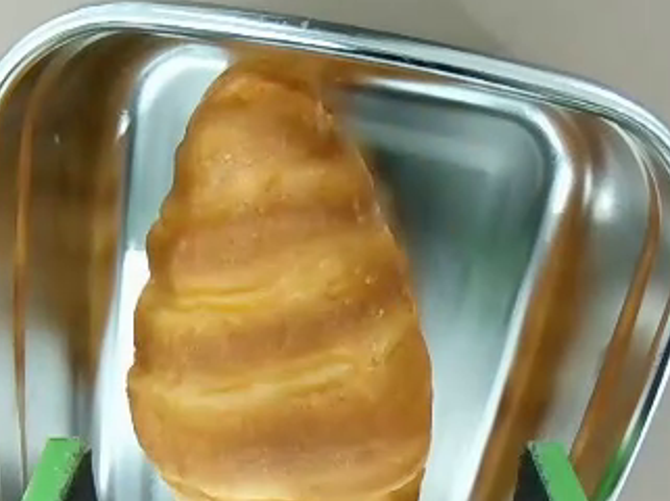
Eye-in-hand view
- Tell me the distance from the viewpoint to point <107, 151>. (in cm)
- 16.7 centimetres
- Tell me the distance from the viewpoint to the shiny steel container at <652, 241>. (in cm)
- 13.5 centimetres
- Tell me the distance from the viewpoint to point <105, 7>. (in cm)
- 10.5 centimetres
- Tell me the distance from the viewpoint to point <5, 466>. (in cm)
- 15.0 centimetres
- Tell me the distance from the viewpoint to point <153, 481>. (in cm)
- 20.6 centimetres
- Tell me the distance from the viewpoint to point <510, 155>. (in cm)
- 16.5 centimetres
